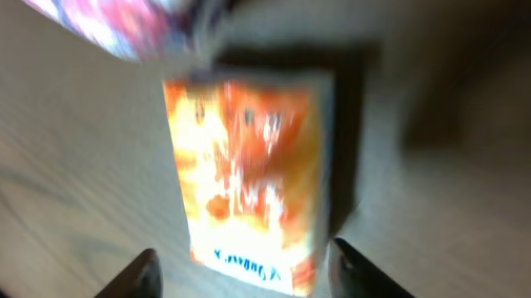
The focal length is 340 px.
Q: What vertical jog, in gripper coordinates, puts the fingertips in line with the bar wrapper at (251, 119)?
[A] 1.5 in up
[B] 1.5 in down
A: A
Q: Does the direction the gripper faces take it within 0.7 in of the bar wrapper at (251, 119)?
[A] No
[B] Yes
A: A
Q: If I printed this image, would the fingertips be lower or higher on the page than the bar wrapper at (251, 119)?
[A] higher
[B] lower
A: B
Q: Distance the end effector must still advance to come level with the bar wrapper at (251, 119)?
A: 0.7 in
